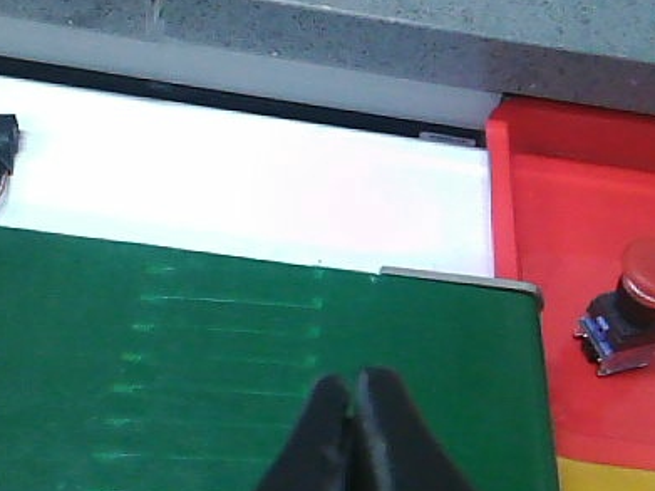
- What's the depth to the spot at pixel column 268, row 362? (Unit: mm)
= 351
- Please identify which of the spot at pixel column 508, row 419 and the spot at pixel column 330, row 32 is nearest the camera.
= spot at pixel column 508, row 419
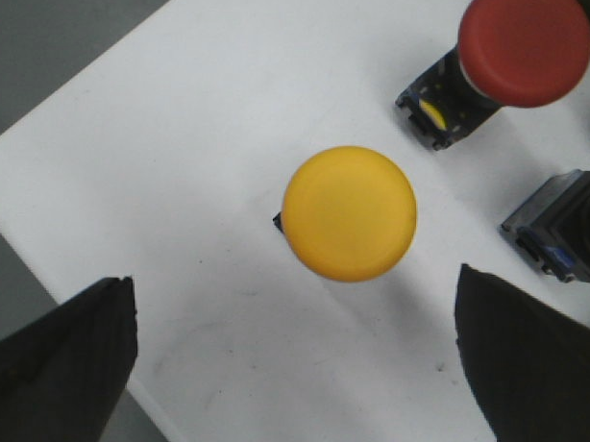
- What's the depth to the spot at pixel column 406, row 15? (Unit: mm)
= 210
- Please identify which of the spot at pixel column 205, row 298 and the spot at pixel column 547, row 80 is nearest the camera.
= spot at pixel column 547, row 80
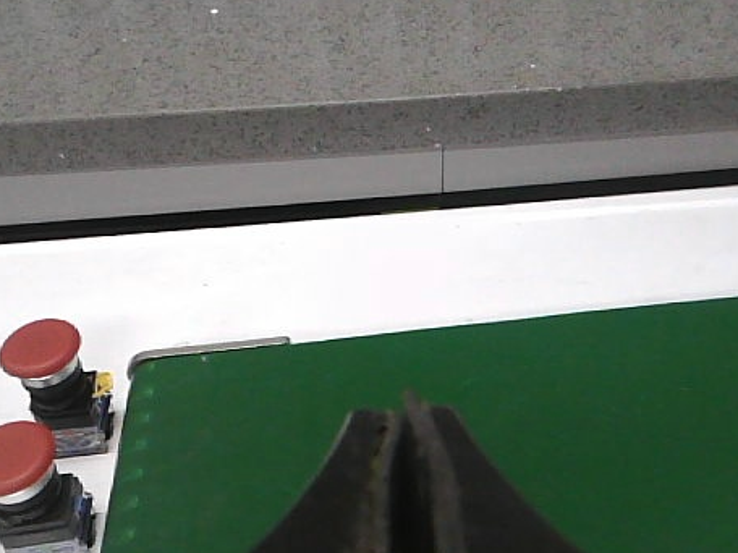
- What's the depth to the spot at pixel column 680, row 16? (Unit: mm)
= 585
